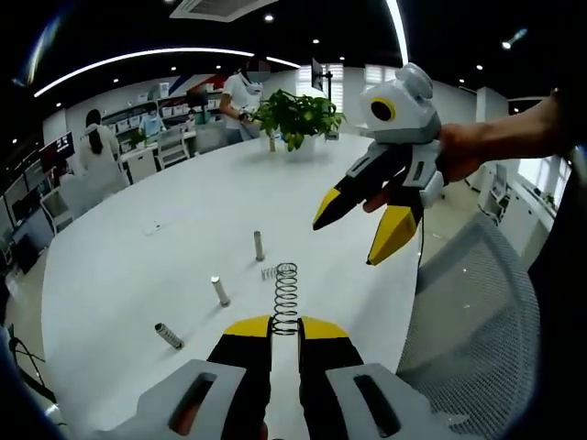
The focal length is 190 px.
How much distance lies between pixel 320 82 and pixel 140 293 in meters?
2.502

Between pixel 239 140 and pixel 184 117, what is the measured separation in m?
4.622

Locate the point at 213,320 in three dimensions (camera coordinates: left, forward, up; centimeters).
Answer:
(10.8, 24.0, -13.1)

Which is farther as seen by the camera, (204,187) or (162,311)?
(204,187)

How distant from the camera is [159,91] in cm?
347.3

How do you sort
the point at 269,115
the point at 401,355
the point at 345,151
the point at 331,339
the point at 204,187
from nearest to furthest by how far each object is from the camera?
the point at 331,339 → the point at 401,355 → the point at 204,187 → the point at 269,115 → the point at 345,151

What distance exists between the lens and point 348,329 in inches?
8.96

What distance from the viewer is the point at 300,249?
36.3 cm

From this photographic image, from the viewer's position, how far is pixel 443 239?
1597mm

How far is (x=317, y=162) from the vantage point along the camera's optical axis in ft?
2.726

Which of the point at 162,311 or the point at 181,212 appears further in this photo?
the point at 181,212

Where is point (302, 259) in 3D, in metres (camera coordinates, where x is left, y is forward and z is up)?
(-0.024, 0.341, -0.055)

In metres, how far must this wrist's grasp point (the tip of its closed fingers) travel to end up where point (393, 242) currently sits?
0.086

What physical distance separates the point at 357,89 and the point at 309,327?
6.186 metres

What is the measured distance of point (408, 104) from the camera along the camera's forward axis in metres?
0.120

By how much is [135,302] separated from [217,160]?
84.0 centimetres

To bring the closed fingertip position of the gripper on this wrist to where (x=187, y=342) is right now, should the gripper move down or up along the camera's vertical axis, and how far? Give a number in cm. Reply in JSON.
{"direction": "down", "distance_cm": 9.7}

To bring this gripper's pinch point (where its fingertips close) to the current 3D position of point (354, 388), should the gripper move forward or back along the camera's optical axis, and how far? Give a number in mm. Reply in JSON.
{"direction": "back", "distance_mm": 71}

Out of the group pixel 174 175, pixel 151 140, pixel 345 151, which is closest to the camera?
pixel 174 175

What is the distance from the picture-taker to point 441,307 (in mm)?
217

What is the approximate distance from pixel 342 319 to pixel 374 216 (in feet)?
0.985

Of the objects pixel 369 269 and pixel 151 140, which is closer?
pixel 369 269

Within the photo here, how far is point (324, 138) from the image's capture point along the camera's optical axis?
1372 mm

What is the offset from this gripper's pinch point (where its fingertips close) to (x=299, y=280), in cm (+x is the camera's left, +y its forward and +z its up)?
(-1.4, 18.8, -2.5)

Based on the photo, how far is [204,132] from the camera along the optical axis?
2467 mm

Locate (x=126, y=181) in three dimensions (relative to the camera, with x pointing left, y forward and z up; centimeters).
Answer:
(218.6, 186.6, 63.1)

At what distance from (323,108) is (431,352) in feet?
2.723
